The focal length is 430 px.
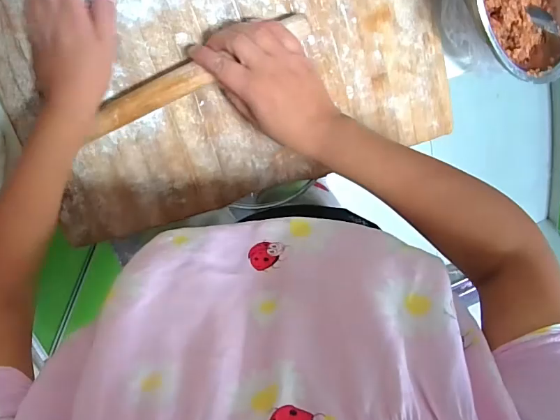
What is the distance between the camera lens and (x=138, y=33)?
0.38m

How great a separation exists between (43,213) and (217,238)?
0.15 metres

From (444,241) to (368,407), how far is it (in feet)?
0.58

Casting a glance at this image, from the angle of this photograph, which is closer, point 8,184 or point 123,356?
point 123,356

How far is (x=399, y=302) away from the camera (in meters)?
0.27

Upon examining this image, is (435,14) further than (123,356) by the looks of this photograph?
Yes

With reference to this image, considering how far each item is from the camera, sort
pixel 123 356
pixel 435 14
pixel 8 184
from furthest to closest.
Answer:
pixel 435 14 > pixel 8 184 > pixel 123 356

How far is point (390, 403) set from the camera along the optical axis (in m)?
0.21

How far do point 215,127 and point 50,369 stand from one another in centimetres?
28.8

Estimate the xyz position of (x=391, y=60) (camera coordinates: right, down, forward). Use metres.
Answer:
(0.132, -0.158, 0.445)

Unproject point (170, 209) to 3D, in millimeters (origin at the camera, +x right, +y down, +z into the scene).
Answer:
(-121, -1, 464)

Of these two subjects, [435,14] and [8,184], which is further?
[435,14]

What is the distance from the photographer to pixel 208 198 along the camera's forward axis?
0.47 metres

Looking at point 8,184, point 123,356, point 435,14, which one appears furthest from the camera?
point 435,14

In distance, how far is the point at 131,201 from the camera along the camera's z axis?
451 millimetres

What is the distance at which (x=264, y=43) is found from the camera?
0.37m

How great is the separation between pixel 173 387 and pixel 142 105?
0.886ft

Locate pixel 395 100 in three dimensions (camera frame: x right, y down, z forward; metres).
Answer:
(0.138, -0.118, 0.466)

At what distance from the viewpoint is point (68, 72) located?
0.33 metres

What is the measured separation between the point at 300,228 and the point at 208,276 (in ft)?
0.32

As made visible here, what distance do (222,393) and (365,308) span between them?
4.16 inches

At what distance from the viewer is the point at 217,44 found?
14.85 inches

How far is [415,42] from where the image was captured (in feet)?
1.46
